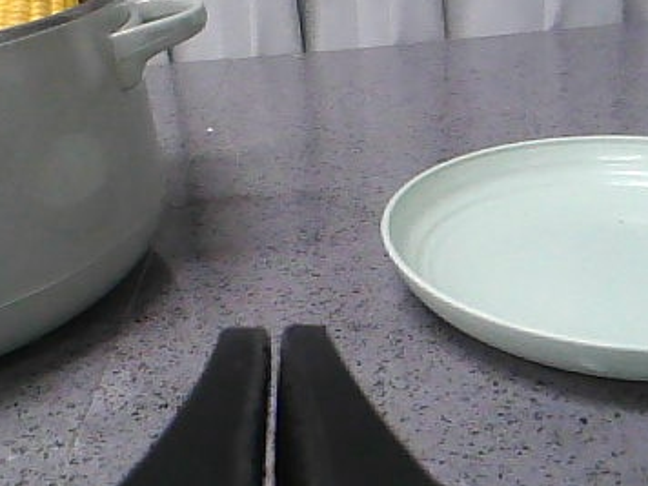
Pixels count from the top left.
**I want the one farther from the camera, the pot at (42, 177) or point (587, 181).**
Point (587, 181).

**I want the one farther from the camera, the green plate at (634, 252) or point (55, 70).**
The green plate at (634, 252).

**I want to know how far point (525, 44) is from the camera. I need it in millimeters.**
Approximately 760 millimeters.

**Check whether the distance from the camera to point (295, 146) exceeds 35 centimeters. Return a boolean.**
True

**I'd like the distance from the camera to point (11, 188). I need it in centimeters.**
Approximately 32 centimeters.

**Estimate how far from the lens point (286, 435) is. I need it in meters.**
Approximately 0.10 meters.

